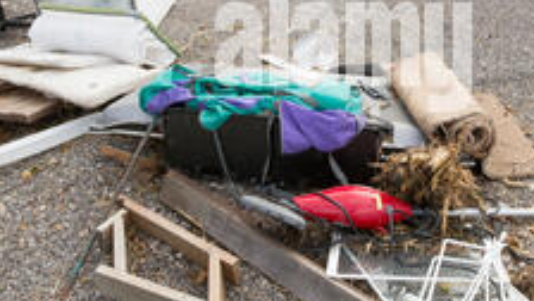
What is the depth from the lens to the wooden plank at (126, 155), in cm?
310.6
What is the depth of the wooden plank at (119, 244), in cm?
245.8
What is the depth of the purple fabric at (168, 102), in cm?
287.0
